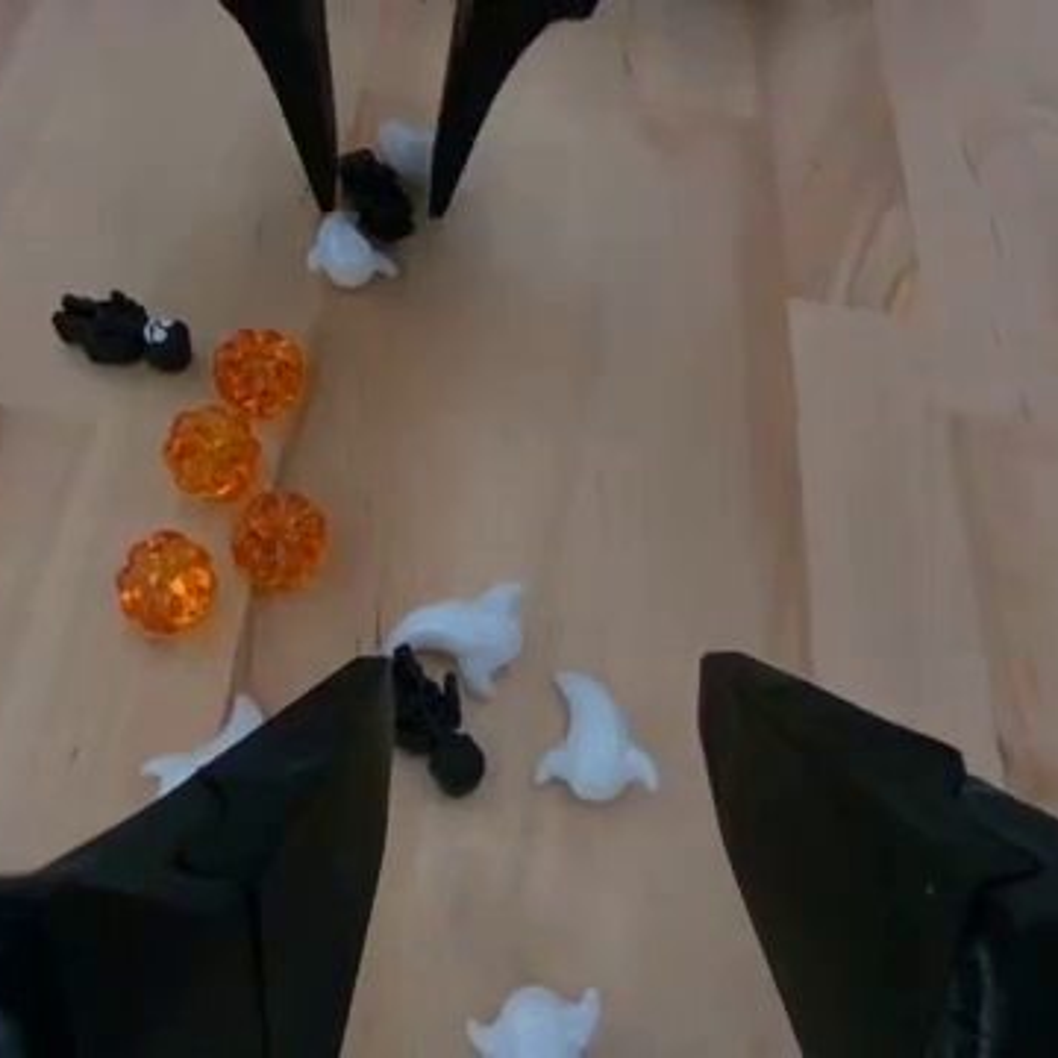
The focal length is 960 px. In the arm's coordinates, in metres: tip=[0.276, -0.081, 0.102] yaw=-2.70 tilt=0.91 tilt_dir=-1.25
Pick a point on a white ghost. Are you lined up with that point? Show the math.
White ghost: pixel (595, 742)
Spot straight below the gripper: (458, 890)
Gap right in the picture ≈ 0.029 m
Gap up in the picture ≈ 0.031 m
Picture right, in the arm's axes = (cos(yaw), sin(yaw)) = (cos(-2.70), sin(-2.70)) = (-0.904, -0.427)
Picture up, in the arm's axes = (-sin(yaw), cos(yaw)) = (0.427, -0.904)
Move = gap right × picture right + gap up × picture up = 0.029 × (-0.904, -0.427) + 0.031 × (0.427, -0.904) = (-0.013, -0.040) m
Target = tip + move = (0.276, -0.081) + (-0.013, -0.040) = (0.263, -0.121) m
Distance to move = √((-0.013)² + (-0.040)²) = 0.042 m
Lined up (within 0.02 m)? 0.042 ≥ 0.02, so no
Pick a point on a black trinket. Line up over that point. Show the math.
Black trinket: pixel (430, 721)
Spot straight below the gripper: (458, 890)
Gap right in the picture ≈ -0.008 m
Gap up in the picture ≈ 0.034 m
Picture right, in the arm's axes = (cos(yaw), sin(yaw)) = (cos(-2.70), sin(-2.70)) = (-0.904, -0.427)
Picture up, in the arm's axes = (-sin(yaw), cos(yaw)) = (0.427, -0.904)
Move = gap right × picture right + gap up × picture up = -0.008 × (-0.904, -0.427) + 0.034 × (0.427, -0.904) = (0.022, -0.027) m
Target = tip + move = (0.276, -0.081) + (0.022, -0.027) = (0.298, -0.108) m
Distance to move = √(0.022² + (-0.027)²) = 0.035 m
Lined up already (within 0.02 m)? 0.035 ≥ 0.02, so no
